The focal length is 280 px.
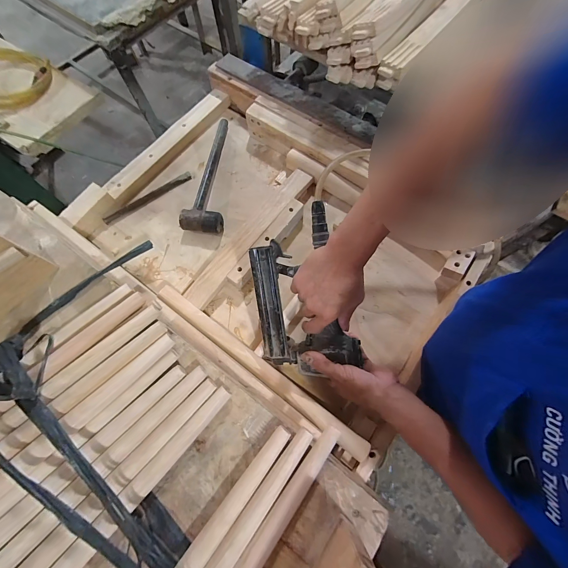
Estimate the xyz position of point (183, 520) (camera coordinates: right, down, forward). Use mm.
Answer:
(-118, 276, 322)

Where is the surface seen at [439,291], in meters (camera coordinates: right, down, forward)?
(0.318, 0.017, 0.563)

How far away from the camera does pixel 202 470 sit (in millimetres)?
338

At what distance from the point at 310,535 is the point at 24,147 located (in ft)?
4.24

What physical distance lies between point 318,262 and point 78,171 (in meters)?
2.10

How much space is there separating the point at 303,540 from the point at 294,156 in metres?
0.68

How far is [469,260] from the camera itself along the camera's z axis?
51.3cm

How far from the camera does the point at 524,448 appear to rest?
22.1 cm

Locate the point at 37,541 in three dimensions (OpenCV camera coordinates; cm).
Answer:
(-26.8, 28.0, 30.1)

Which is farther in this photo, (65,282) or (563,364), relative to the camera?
(65,282)

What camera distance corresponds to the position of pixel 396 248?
1.949ft

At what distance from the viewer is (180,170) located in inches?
26.91

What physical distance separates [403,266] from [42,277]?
2.117 feet

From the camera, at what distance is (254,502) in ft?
1.02

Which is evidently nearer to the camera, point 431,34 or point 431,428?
point 431,428

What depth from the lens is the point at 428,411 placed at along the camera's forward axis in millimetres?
387

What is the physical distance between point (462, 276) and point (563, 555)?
40.5 centimetres

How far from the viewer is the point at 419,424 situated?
37.1 cm

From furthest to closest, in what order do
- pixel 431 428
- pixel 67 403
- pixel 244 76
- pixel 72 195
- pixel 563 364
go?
pixel 72 195 → pixel 244 76 → pixel 431 428 → pixel 67 403 → pixel 563 364

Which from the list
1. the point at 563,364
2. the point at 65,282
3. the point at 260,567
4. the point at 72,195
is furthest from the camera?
the point at 72,195

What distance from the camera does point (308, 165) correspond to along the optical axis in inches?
24.84

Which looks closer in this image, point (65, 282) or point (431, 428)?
point (431, 428)

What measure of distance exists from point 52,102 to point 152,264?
0.86 m
